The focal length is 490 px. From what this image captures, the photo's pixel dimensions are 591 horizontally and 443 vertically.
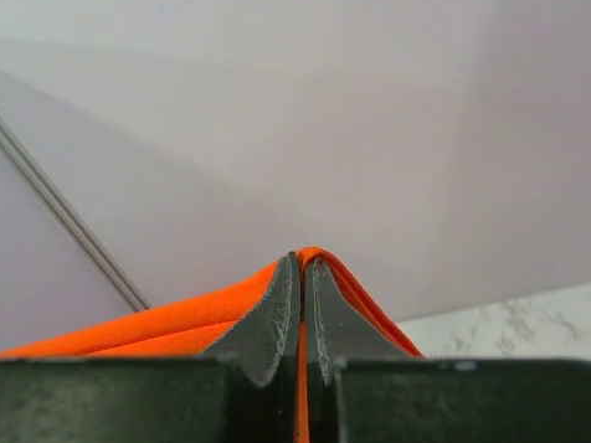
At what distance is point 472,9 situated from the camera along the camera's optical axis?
24.27 inches

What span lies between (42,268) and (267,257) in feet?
1.50

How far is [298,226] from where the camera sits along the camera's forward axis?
0.90m

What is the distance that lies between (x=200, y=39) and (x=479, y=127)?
449 millimetres

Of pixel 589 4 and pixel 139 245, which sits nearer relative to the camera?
pixel 589 4

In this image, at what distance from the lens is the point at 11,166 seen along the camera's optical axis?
3.273 feet

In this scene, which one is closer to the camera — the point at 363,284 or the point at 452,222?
the point at 452,222

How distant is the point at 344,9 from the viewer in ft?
2.18

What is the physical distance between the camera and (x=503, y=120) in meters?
0.68

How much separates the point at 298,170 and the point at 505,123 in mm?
339

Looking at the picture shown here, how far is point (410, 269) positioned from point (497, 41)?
417 millimetres

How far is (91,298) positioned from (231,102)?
1.852 ft

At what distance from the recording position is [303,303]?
0.358 feet

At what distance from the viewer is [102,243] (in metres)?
1.10

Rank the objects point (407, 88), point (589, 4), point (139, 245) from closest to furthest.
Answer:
point (589, 4) < point (407, 88) < point (139, 245)

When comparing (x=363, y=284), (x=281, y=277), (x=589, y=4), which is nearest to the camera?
(x=281, y=277)

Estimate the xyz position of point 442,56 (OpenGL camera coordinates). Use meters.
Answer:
(0.205, 0.230, -0.660)

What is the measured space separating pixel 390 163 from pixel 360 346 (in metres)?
0.71

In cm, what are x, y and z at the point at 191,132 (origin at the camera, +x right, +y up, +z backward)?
(-18.3, 15.8, -85.8)

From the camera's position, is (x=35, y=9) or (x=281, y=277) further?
(x=35, y=9)

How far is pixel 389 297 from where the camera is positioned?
0.93 m

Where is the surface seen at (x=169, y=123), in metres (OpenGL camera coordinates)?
(-0.223, 0.175, -0.862)

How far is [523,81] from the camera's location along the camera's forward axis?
64.5 cm
